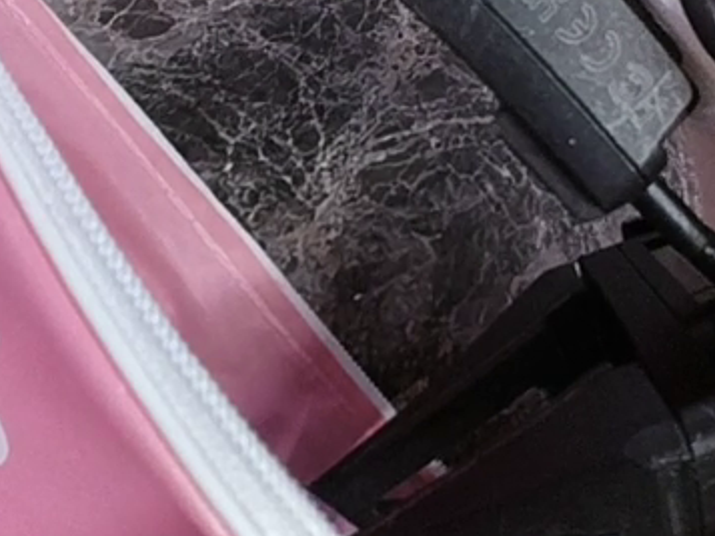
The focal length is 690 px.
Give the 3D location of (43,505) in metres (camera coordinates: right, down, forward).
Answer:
(-0.058, 0.042, 0.112)

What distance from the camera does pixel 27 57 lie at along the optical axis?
0.136m

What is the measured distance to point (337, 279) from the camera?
0.566 ft

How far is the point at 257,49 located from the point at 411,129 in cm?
4.9

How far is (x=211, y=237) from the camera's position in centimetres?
14.8

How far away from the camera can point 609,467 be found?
0.085 meters

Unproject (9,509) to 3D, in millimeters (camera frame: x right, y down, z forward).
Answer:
(-65, 43, 111)

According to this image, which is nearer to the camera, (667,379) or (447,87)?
(667,379)

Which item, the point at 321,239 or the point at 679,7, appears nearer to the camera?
the point at 679,7

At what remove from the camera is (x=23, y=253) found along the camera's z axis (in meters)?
0.121

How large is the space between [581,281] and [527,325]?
0.57 inches

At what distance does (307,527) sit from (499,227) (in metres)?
0.141

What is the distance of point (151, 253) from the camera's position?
14.3 cm

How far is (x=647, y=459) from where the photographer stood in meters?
0.082

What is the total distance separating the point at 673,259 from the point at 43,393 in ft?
0.396

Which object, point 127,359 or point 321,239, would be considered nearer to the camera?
point 127,359

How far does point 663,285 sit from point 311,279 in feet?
0.281

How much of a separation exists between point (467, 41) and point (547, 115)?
0.54 inches

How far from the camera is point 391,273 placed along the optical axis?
0.179m

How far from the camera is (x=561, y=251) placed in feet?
0.673

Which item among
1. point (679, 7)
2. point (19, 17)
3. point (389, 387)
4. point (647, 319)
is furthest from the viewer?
point (389, 387)

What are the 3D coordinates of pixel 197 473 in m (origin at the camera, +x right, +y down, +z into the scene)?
(-0.018, 0.022, 0.071)

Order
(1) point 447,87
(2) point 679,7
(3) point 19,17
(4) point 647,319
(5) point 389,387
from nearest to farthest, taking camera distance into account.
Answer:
(2) point 679,7
(4) point 647,319
(3) point 19,17
(5) point 389,387
(1) point 447,87
